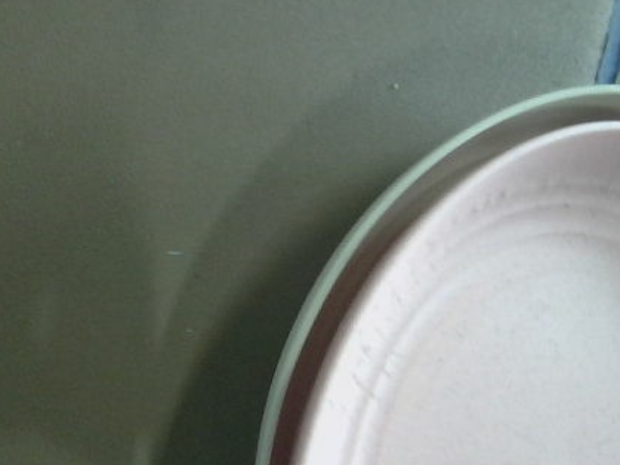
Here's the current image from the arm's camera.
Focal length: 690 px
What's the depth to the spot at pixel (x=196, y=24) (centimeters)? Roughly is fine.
19 centimeters.

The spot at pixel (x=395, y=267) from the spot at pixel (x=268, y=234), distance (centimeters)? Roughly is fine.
4 centimeters.

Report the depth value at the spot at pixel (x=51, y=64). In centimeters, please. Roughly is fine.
17 centimeters.

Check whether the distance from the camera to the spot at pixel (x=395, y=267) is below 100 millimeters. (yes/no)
No.

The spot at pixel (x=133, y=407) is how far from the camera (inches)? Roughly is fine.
7 inches.

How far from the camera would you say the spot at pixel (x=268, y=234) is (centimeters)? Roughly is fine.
20 centimeters.

